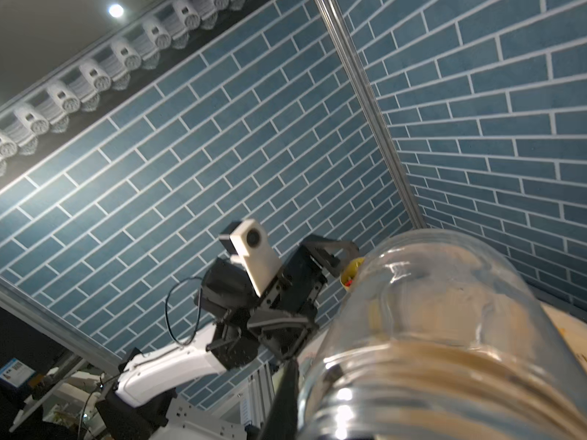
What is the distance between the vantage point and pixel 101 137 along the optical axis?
0.609 metres

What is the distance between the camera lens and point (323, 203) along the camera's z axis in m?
0.789

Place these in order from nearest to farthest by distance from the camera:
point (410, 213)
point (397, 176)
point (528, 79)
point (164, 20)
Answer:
1. point (528, 79)
2. point (164, 20)
3. point (397, 176)
4. point (410, 213)

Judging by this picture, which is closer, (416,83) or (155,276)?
(416,83)

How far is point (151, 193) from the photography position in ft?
2.160

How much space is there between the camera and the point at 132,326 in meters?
0.734

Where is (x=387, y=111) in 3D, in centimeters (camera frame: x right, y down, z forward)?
(27.5, -29.1, 70.9)

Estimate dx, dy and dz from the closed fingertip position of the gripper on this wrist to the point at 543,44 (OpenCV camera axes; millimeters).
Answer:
(340, -281, 234)

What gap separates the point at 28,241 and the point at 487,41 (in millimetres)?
1016

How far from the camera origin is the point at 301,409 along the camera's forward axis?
0.093 metres

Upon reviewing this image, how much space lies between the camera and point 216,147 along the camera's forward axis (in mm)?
672

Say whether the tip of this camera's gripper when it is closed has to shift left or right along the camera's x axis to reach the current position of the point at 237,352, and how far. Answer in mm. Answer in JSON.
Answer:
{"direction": "left", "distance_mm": 84}

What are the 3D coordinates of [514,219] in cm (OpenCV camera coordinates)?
(50.5, -0.1, 53.3)

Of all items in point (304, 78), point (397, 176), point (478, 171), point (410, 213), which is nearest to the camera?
point (478, 171)

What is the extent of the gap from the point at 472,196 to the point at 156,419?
0.833m

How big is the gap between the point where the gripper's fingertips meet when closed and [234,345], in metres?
0.281

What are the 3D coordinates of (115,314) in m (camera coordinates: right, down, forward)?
(-0.492, 0.246, 0.713)

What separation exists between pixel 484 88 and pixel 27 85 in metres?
0.890

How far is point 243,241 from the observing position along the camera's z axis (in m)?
0.276

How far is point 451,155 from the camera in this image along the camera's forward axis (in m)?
0.586

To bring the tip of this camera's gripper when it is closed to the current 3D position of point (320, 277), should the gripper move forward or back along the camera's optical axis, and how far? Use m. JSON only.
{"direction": "forward", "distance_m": 0.236}

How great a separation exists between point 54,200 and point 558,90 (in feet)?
3.252

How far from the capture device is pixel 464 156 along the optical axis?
1.815 feet

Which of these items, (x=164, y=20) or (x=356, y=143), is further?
(x=356, y=143)

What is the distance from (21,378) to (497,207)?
4.449ft

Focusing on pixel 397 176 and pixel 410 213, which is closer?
pixel 397 176

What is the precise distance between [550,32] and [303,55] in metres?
0.499
